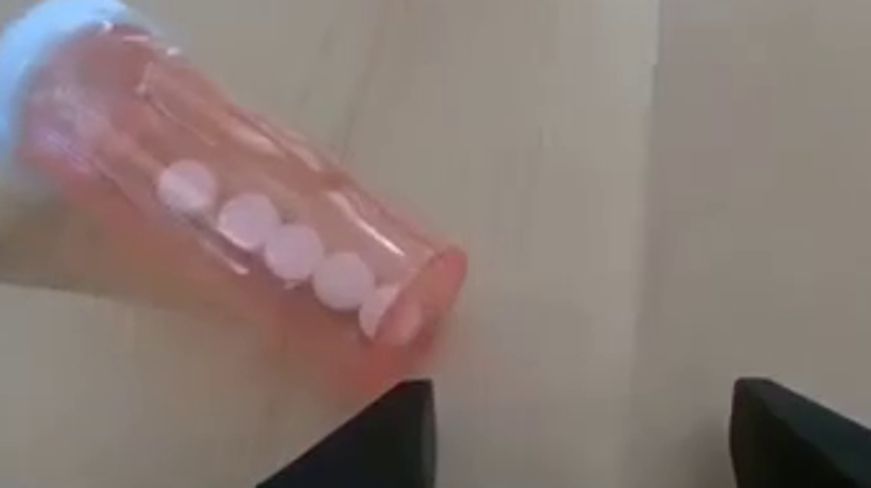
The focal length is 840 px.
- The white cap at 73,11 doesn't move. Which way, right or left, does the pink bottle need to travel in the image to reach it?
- left
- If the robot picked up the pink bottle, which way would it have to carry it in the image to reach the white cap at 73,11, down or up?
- up
